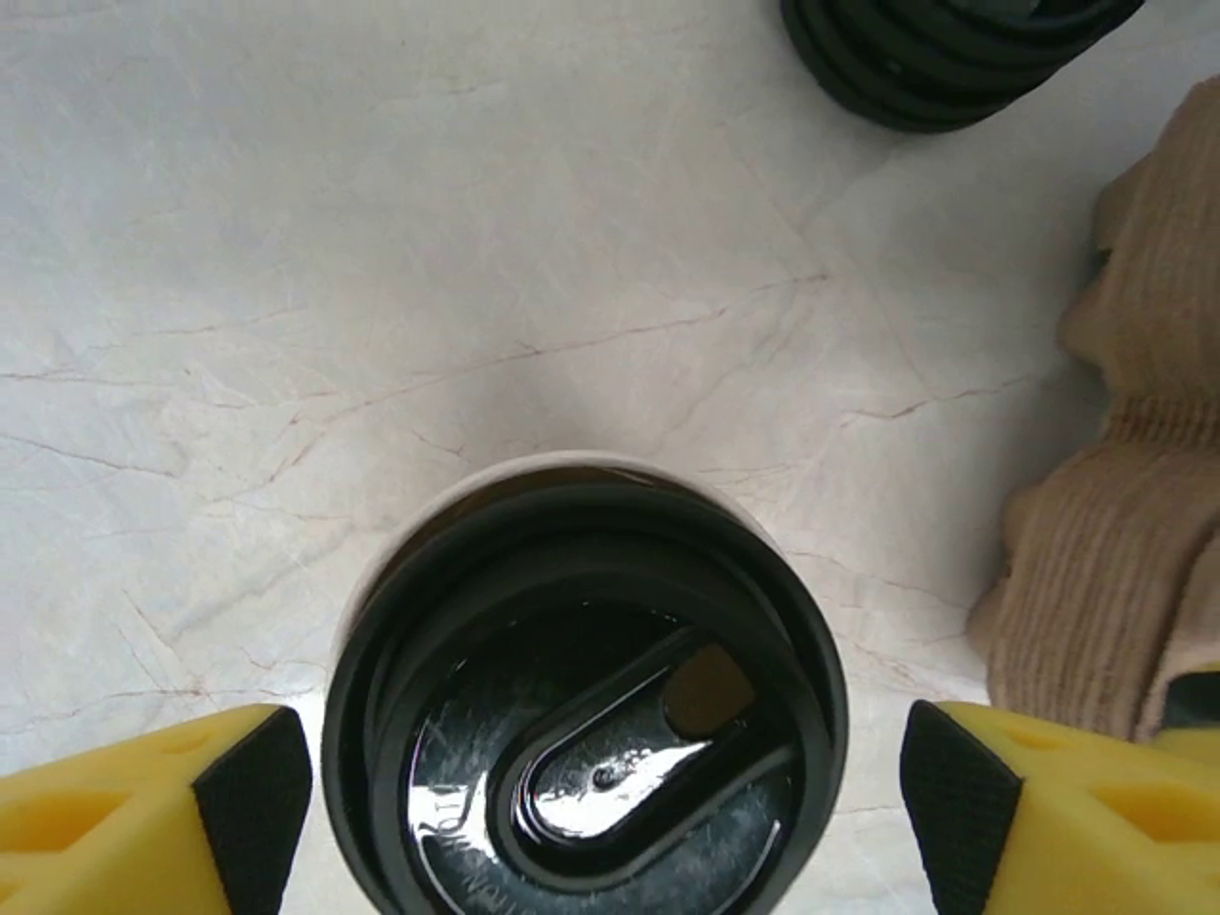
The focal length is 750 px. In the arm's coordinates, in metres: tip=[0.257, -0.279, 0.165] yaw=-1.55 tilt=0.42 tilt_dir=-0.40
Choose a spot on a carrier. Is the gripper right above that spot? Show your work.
Carrier: pixel (1125, 515)
Where the gripper would land: (576, 675)
Error right in the picture: about 0.147 m
Error up in the picture: about 0.013 m
Picture right, in the arm's axes = (cos(yaw), sin(yaw)) = (cos(-1.55), sin(-1.55)) = (0.021, -1.000)
Picture up, in the arm's axes = (-sin(yaw), cos(yaw)) = (1.000, 0.021)
Move = error right * picture right + error up * picture up = 0.147 * (0.021, -1.000) + 0.013 * (1.000, 0.021) = (0.016, -0.147) m
New position = tip + move = (0.257, -0.279) + (0.016, -0.147) = (0.273, -0.426) m
Distance to move = sqrt(0.016^2 + (-0.147)^2) = 0.148 m
Lined up (within 0.02 m)? 0.148 >= 0.02, so no
